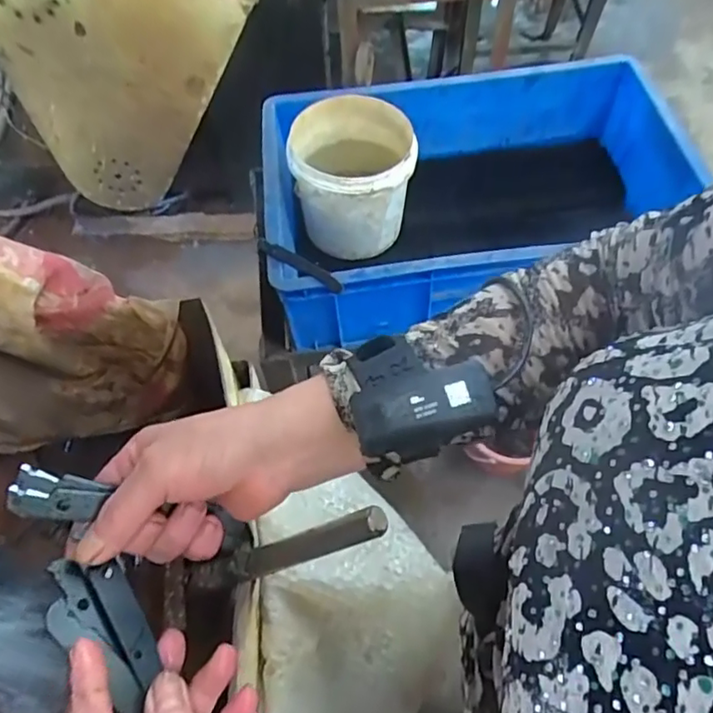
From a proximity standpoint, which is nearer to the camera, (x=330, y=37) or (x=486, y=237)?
(x=486, y=237)

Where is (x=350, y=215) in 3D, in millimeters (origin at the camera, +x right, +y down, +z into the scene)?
(-8, -179, 744)

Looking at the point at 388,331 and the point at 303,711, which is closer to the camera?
the point at 303,711

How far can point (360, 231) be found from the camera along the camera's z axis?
0.777 metres

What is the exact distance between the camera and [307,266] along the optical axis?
2.154ft

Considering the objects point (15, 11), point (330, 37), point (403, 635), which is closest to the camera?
point (403, 635)

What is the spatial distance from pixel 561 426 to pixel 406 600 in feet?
1.269

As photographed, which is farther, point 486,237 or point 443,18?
point 443,18

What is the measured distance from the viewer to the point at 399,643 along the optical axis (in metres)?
0.572

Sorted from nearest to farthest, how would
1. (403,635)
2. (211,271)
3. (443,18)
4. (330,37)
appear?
1. (403,635)
2. (211,271)
3. (330,37)
4. (443,18)

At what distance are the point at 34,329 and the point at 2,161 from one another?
1589mm

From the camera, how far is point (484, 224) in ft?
2.939

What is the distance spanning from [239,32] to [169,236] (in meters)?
0.685

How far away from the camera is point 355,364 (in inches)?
12.90

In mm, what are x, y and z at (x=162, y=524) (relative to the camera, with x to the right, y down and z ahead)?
(-105, 91, 319)

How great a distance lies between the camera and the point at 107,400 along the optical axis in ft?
2.003

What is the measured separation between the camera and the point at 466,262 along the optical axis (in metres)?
0.649

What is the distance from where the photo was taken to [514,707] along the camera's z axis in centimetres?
20.4

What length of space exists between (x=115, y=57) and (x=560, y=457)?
49.87 inches

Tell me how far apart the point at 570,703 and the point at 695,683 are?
0.127 ft

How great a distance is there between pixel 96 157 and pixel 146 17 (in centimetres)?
40.7

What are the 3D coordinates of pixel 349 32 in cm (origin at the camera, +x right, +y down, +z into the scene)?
(-1.6, -75.0, 136.4)

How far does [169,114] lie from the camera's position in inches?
51.30
